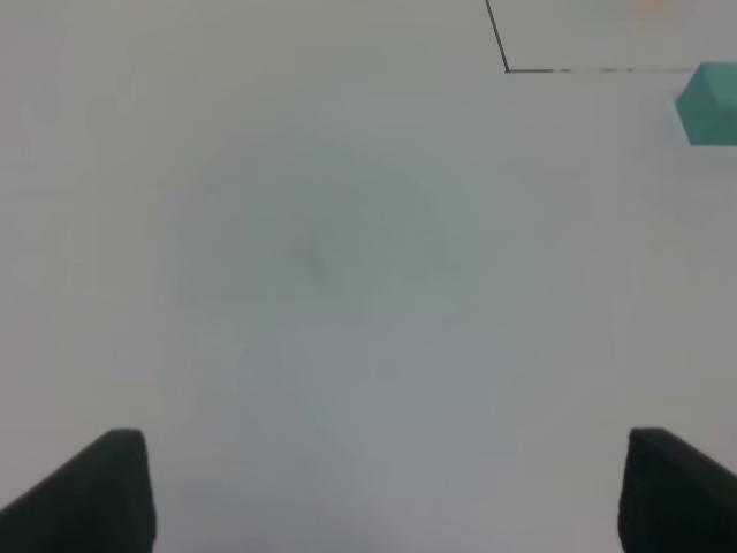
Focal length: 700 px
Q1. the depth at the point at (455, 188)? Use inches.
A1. 17.8 inches

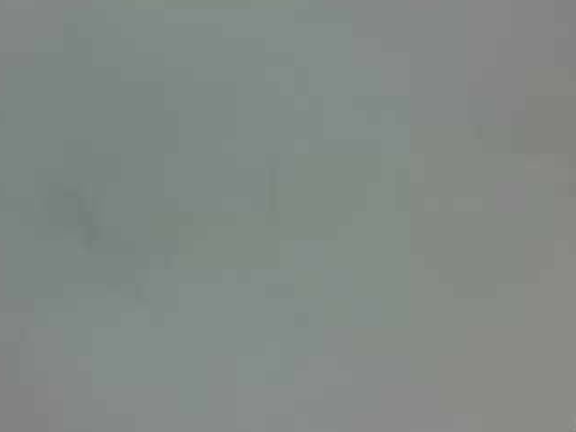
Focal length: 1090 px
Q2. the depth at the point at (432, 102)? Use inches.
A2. 19.1 inches

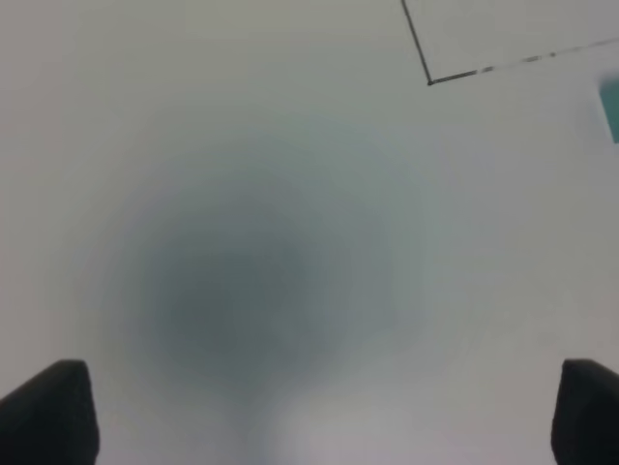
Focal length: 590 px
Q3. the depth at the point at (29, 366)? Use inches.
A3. 15.0 inches

